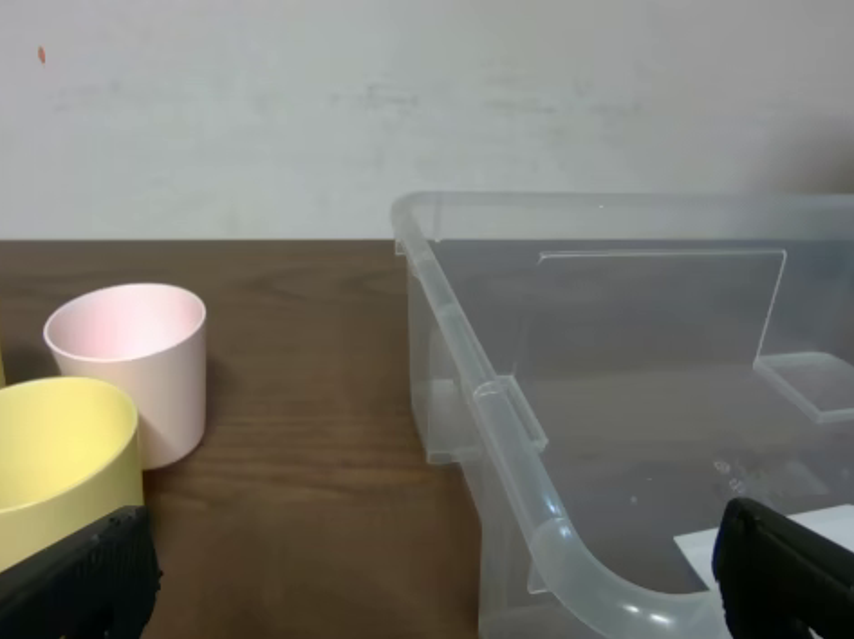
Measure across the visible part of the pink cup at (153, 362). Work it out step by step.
Physical span ≈ 9.4 cm
Edges: (93, 293), (204, 421)
Span in the image = √((204 − 93)² + (421 − 293)²) = 169 px
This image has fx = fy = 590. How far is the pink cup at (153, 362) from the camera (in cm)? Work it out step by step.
Distance = focal length × physical span ÷ span in the image = 590 × 9.4 ÷ 169 = 32.8 cm
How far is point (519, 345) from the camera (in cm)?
40.4
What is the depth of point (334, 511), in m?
0.310
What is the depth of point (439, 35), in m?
0.514
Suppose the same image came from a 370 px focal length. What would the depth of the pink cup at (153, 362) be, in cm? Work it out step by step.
Distance = focal length × physical span ÷ span in the image = 370 × 9.4 ÷ 169 = 20.6 cm
